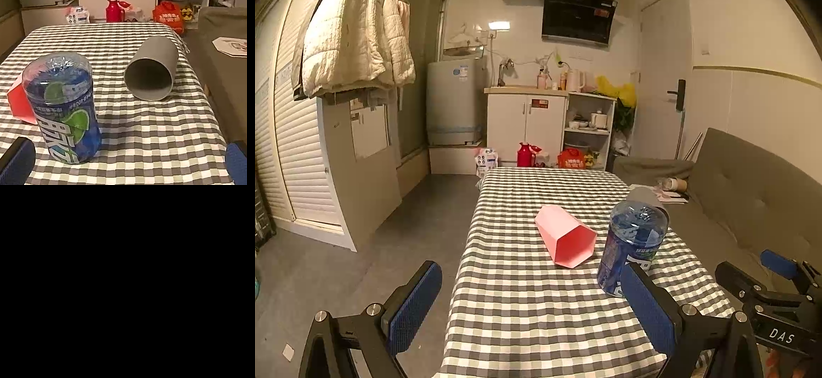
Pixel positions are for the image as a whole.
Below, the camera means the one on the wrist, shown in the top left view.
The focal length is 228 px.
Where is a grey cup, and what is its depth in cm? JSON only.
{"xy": [151, 69], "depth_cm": 38.5}
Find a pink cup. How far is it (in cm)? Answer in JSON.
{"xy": [20, 104], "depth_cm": 27.1}
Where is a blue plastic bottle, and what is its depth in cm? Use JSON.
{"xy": [66, 107], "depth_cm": 19.5}
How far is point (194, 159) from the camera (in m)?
0.234
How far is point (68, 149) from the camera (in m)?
0.220
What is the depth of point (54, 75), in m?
0.199
